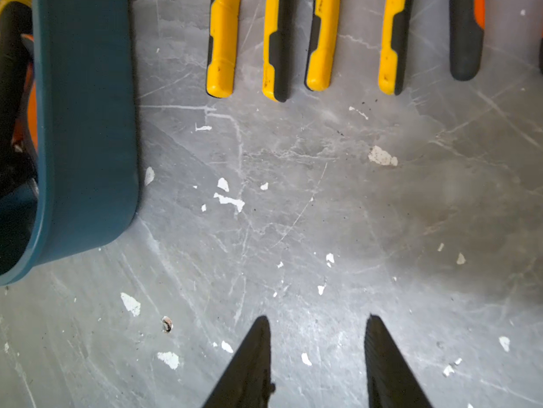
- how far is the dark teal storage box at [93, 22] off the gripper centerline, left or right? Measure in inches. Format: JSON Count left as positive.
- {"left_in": 5.4}
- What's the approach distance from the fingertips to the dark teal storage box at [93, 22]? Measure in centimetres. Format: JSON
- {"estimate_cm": 13.7}
